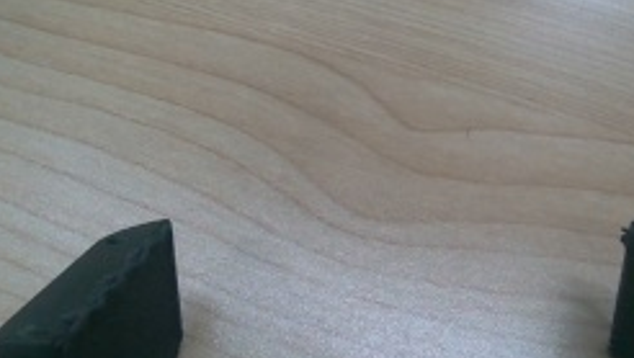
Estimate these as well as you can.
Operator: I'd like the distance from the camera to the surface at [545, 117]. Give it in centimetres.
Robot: Depth: 12.7 centimetres.
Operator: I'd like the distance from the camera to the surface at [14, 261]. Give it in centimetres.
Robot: Depth: 11.3 centimetres.
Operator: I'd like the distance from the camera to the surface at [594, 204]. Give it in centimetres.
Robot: Depth: 11.4 centimetres.
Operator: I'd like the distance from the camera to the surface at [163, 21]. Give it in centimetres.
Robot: Depth: 14.8 centimetres.
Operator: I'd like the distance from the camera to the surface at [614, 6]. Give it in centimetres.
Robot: Depth: 14.5 centimetres.
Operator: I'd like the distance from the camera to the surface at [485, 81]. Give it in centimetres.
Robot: Depth: 13.3 centimetres.
